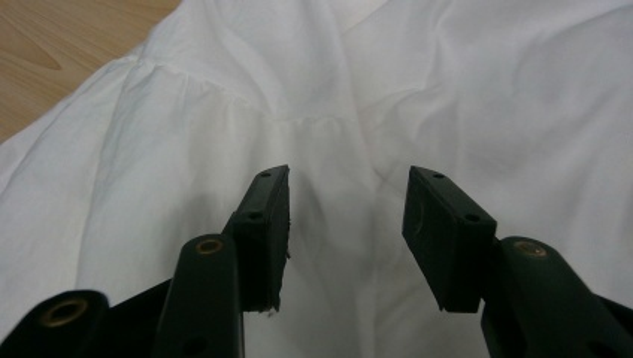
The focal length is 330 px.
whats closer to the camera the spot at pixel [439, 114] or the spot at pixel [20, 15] spot at pixel [439, 114]
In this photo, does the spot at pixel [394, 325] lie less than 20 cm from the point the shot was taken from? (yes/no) Yes.
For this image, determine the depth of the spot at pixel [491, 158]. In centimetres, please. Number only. 14.6
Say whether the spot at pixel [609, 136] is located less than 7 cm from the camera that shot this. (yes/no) No.
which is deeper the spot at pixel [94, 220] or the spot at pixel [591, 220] spot at pixel [94, 220]
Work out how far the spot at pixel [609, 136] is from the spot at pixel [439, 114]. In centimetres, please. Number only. 7.4
